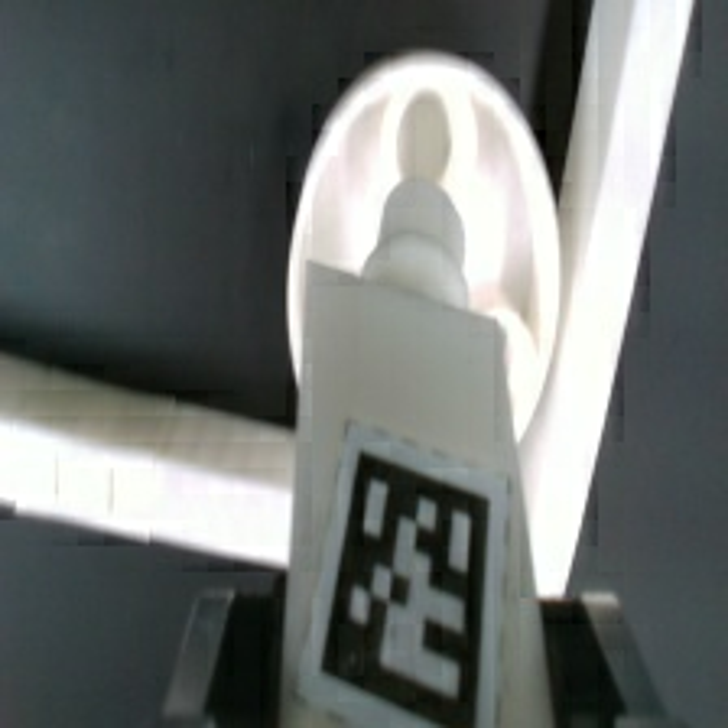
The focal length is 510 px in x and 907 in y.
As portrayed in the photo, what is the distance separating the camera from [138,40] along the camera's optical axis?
196mm

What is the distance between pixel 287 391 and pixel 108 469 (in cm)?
7.2

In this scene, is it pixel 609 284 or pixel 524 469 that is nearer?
pixel 609 284

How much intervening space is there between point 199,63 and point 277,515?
0.341 ft

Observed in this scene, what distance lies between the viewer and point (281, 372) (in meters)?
0.225

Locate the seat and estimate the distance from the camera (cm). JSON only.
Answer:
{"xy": [362, 177], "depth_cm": 20.5}

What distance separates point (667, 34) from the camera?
179mm

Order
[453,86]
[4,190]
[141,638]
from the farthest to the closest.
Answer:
1. [141,638]
2. [4,190]
3. [453,86]

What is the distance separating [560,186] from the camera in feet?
0.708

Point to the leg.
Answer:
(417,424)

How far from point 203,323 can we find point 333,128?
0.077m

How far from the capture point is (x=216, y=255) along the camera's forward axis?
0.700ft

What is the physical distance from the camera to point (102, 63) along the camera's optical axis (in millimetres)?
196

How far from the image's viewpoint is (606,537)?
0.253m

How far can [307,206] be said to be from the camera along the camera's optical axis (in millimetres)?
191

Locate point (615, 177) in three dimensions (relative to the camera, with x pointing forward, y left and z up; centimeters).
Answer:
(18.8, -9.0, 3.7)

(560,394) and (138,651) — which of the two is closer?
(560,394)

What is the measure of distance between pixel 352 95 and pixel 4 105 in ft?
0.443

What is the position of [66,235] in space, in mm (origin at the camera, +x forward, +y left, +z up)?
(208, 122, 28)
